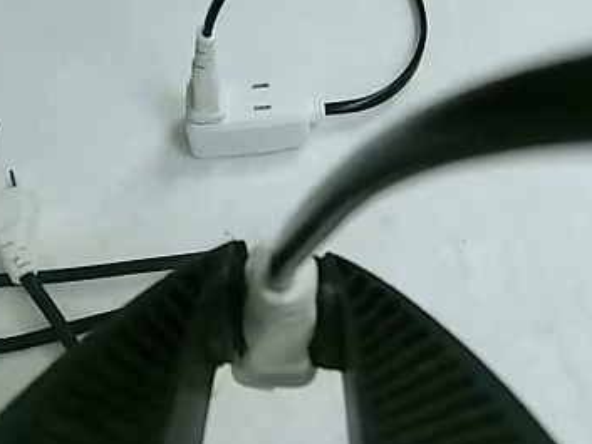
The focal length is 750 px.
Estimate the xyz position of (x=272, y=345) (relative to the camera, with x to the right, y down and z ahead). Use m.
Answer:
(-0.004, 0.020, 0.128)

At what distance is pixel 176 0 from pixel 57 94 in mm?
74

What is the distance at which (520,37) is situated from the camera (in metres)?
0.33

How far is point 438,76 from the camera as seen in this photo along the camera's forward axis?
0.32 meters

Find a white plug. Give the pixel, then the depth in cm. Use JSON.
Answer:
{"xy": [274, 329], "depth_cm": 12.5}

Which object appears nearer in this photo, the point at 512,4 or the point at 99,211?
the point at 99,211

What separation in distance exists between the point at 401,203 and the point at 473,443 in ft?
0.68

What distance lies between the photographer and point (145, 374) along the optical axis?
0.10 meters

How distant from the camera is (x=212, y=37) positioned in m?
0.26

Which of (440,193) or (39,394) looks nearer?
(39,394)

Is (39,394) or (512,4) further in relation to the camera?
(512,4)

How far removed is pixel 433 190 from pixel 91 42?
6.80 inches

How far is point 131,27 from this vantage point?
0.35m

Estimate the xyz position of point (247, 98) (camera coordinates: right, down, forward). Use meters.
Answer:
(-0.019, -0.048, 0.293)

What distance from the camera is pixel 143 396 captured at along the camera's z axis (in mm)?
96

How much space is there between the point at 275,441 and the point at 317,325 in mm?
133

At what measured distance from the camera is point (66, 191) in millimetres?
304

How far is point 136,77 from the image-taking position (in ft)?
1.09
